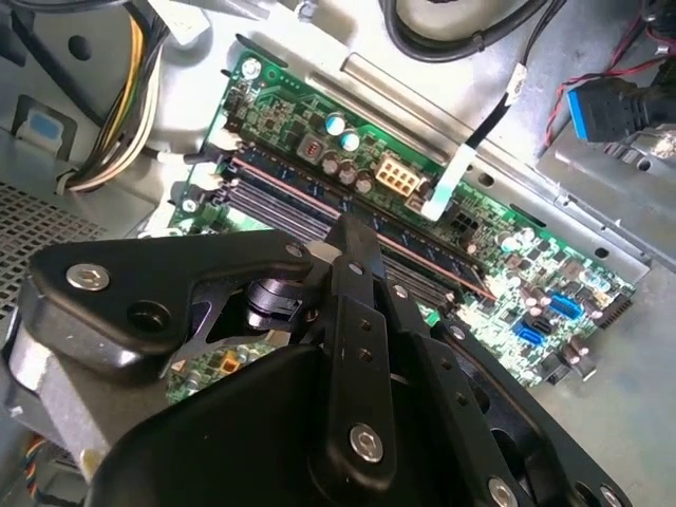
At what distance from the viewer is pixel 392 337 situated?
4.13 inches

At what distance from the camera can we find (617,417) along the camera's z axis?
8.53 inches

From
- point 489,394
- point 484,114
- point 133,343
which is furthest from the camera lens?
point 484,114

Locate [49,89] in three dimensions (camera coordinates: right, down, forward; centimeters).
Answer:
(-13.3, -7.6, 19.1)

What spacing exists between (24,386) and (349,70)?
0.172m

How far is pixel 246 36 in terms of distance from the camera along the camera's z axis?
18.2 cm

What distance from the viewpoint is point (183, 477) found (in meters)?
0.053

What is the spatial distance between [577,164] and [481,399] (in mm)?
132

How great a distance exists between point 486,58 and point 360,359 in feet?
0.551

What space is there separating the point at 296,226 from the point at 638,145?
0.143 metres

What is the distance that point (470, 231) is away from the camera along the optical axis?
0.672 feet

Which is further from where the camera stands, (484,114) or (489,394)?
(484,114)

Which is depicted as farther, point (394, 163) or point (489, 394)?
point (394, 163)

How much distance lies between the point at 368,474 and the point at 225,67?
182mm

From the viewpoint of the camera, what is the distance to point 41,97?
19.3 centimetres

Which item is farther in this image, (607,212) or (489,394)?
(607,212)

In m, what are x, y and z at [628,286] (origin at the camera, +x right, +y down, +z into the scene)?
(0.164, 0.019, 0.232)

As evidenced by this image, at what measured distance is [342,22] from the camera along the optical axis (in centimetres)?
18.4

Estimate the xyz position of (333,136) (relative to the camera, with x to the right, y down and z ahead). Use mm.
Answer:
(-2, -54, 192)

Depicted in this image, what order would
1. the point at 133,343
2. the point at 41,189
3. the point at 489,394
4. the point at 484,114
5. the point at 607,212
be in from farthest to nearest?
the point at 484,114 → the point at 41,189 → the point at 607,212 → the point at 489,394 → the point at 133,343

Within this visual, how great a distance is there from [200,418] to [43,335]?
0.028m

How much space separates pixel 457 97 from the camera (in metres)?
0.200

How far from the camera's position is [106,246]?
78 millimetres
